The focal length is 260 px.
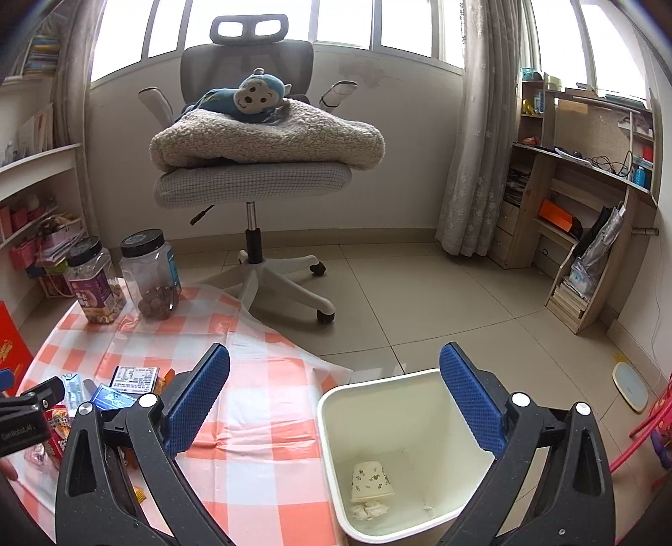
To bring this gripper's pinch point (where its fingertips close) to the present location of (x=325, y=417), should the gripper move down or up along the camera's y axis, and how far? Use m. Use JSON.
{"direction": "down", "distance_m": 0.153}

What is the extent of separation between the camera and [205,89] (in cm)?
66.7

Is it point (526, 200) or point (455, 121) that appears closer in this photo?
point (526, 200)

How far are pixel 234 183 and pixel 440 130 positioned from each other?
125.0 cm

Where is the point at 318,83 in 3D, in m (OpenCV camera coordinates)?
(-0.086, -0.908, 0.986)

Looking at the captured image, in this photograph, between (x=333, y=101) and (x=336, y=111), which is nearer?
(x=333, y=101)

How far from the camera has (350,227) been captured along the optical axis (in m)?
1.396

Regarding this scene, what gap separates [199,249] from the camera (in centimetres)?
125.0

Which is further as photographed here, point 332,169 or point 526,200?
point 526,200

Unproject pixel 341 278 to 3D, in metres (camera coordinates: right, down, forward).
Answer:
(0.022, 0.018, 1.106)

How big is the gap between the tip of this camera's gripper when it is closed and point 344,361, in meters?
0.620

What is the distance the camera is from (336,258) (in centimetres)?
126.7

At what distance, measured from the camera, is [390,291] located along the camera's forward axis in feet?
3.406

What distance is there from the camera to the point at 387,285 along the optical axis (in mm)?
1080

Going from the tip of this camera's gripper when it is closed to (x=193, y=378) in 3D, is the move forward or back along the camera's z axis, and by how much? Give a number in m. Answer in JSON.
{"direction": "back", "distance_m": 0.051}

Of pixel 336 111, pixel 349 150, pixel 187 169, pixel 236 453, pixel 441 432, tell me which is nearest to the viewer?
pixel 236 453

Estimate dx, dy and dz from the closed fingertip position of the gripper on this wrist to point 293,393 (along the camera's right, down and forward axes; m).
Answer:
(-0.059, 0.127, 0.197)

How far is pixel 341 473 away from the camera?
0.382 m

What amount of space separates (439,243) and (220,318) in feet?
4.550

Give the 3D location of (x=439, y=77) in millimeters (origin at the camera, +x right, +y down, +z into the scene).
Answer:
(573, -1094, 1039)

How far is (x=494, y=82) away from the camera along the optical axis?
81.0 centimetres

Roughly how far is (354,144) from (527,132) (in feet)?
4.902

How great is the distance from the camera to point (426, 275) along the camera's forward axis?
116.8cm

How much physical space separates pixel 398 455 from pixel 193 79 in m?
1.263

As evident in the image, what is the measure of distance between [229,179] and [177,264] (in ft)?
3.040

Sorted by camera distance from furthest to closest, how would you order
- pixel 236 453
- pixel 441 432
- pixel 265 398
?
pixel 441 432
pixel 265 398
pixel 236 453

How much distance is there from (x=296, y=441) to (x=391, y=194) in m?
1.306
